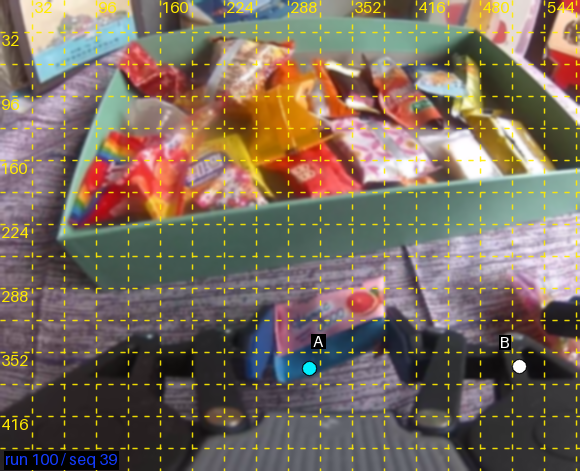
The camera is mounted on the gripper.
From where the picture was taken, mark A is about 14.3 cm away.
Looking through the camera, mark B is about 6.7 cm away.
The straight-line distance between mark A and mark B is 9.1 cm.
